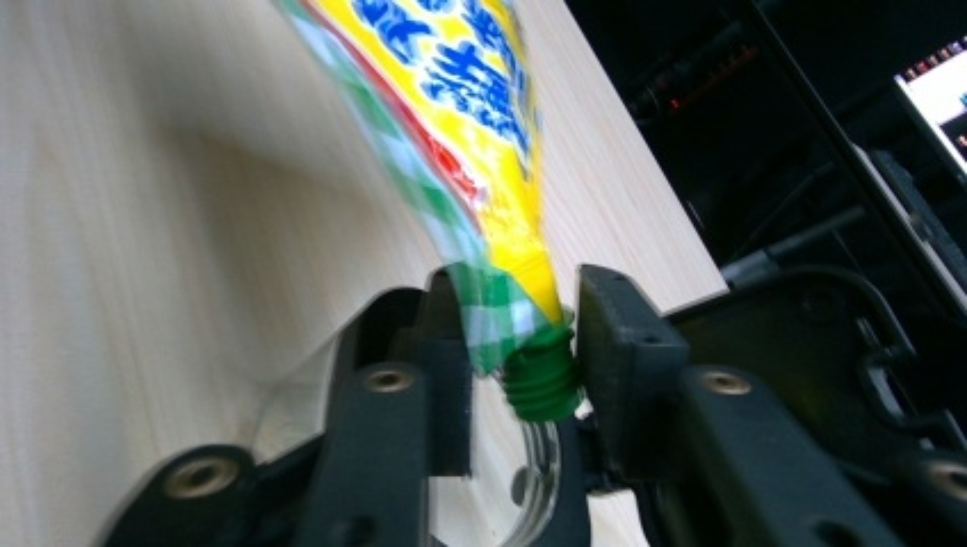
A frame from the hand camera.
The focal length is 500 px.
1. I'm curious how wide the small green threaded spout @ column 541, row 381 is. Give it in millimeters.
15 millimeters
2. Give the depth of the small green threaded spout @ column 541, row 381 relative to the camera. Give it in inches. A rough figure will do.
4 inches
